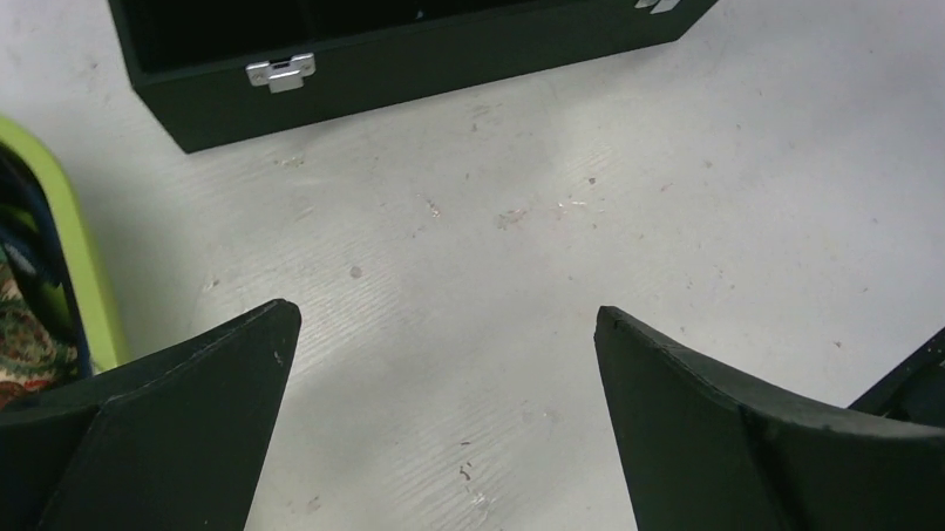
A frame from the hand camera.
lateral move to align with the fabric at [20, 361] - 18.5 cm to the left.
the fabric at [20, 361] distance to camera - 21.6 cm.
